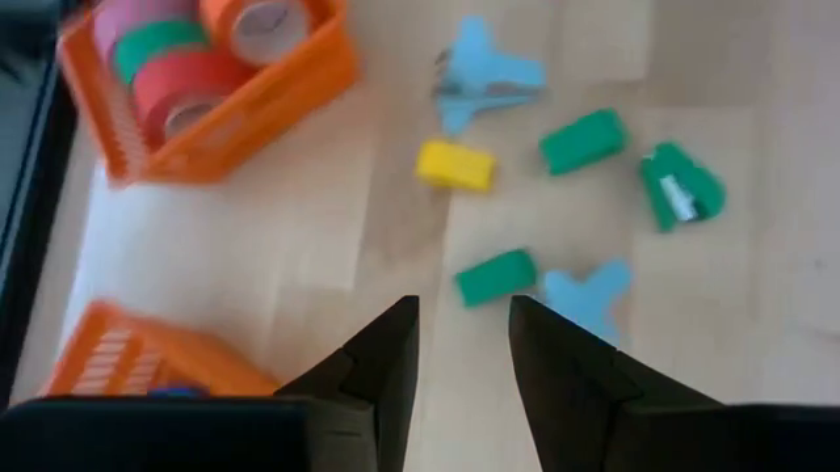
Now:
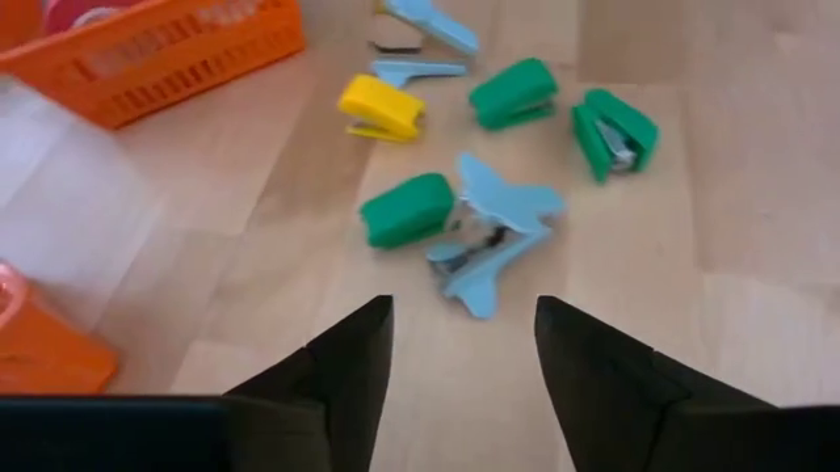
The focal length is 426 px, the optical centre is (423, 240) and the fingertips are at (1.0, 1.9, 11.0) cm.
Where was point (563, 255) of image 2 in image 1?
[626, 307]
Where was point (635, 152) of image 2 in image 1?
[700, 212]
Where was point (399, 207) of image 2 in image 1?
[489, 281]
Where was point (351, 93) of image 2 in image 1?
[427, 162]
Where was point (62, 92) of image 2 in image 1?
[179, 174]
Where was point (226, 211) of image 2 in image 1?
[334, 265]
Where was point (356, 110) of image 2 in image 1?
[435, 178]
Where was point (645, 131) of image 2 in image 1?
[711, 194]
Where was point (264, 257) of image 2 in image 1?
[377, 310]
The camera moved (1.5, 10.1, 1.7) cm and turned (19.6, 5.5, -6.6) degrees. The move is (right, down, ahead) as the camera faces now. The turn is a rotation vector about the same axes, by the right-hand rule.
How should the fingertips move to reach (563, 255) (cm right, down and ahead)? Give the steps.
Same point in image 1: (626, 307)
Lens distortion: small
With the camera's turn undone = (626, 307) rotated by (-19.6, -5.5, 6.6) degrees = (582, 489)
Parallax in y = 489 - 255 = 234 px
Pixels from centre = 489 - 240 = 249 px
Depth = (focal length * move down - pixels from centre * move ahead) / parallax = (426 * 10.1 - 249 * 1.7) / 234 = (4302.6 - 423.3) / 234 = 3879.3 / 234 = 16.6 cm
Right of the camera = (x - centre x) * depth / focal length = (563 - 423) * 16.6 / 426 = 5.5 cm
Down from the camera = (y - centre y) * depth / focal length = (255 - 240) * 16.6 / 426 = 0.6 cm
Offset = (right, down, depth) - fingertips = (5.5, 0.6, 16.6) - (1.0, 1.9, 11.0) = (4.5, -1.3, 5.6) cm
Between the fingers? no
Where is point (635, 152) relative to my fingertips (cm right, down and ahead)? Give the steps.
Same point in image 1: (700, 212)
Lens distortion: small
With the camera's turn undone = (700, 212) rotated by (-19.6, -5.5, 6.6) degrees = (650, 388)
Parallax in y = 388 - 152 = 236 px
Pixels from centre = 388 - 240 = 148 px
Depth = (focal length * move down - pixels from centre * move ahead) / parallax = (426 * 10.1 - 148 * 1.7) / 236 = (4302.6 - 251.6) / 236 = 4051 / 236 = 17.2 cm
Right of the camera = (x - centre x) * depth / focal length = (635 - 423) * 17.2 / 426 = 8.6 cm
Down from the camera = (y - centre y) * depth / focal length = (152 - 240) * 17.2 / 426 = -3.6 cm
Offset = (right, down, depth) - fingertips = (8.6, -3.6, 17.2) - (1.0, 1.9, 11.0) = (7.6, -5.5, 6.2) cm
Between the fingers? no
